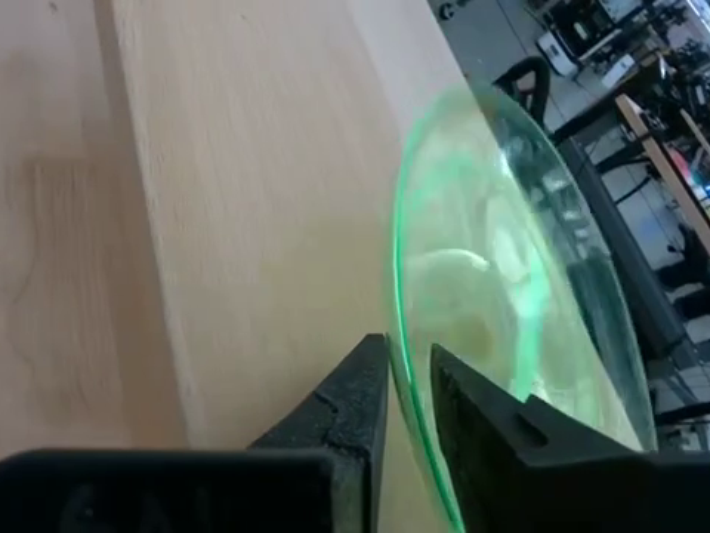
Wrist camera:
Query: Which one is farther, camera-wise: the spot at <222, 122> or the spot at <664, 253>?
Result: The spot at <664, 253>
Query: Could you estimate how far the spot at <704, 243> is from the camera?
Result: 189.7 centimetres
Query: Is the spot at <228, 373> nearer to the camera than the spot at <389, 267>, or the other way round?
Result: The spot at <228, 373>
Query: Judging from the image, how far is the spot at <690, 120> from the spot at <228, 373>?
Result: 261.1 centimetres
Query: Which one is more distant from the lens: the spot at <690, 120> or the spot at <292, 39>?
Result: The spot at <690, 120>
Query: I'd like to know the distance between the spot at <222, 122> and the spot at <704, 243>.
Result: 227.7 centimetres
